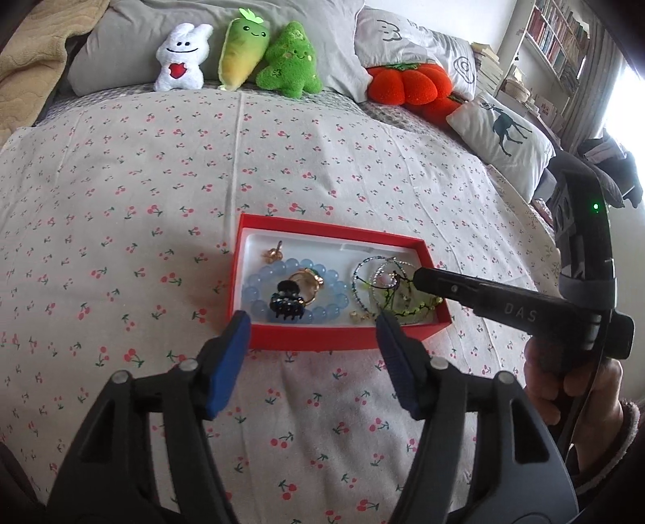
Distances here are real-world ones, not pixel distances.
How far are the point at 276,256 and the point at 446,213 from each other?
1.104 feet

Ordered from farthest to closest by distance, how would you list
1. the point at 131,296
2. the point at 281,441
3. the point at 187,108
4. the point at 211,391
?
1. the point at 187,108
2. the point at 131,296
3. the point at 281,441
4. the point at 211,391

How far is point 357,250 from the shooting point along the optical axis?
0.221 metres

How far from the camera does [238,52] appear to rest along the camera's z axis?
379 mm

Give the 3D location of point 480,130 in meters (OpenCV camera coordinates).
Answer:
(0.550, -0.400, 0.594)

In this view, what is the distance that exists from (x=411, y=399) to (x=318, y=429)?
0.410 ft

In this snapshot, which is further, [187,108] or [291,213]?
[187,108]

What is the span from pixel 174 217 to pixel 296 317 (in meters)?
0.163

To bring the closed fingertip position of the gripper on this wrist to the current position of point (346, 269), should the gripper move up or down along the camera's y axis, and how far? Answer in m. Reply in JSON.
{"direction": "up", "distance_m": 0.021}

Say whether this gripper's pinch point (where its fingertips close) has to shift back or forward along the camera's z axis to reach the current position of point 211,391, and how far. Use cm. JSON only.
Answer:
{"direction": "back", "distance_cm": 6.8}

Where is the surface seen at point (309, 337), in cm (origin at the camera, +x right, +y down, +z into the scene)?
(-0.1, 5.6, 16.1)

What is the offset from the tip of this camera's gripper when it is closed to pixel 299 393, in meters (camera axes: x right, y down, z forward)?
(-0.009, 0.071, 0.037)

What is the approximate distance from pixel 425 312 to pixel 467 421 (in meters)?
0.136

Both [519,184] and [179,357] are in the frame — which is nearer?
[179,357]

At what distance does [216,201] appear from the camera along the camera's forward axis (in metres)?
0.251

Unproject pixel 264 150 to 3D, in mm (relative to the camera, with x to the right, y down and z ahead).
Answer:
(-66, -145, 321)

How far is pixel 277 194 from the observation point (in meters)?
0.278

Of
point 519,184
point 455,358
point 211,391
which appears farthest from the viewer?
point 519,184

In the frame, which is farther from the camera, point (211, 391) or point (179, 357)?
point (179, 357)

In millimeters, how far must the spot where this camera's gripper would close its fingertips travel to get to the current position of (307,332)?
27

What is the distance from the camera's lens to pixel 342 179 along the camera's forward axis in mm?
335

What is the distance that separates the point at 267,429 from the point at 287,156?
32.0 centimetres

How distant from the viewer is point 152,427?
113mm

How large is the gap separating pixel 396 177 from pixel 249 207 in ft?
0.861

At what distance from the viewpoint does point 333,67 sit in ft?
1.771

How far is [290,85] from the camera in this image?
467 mm

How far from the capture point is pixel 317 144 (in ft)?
1.133
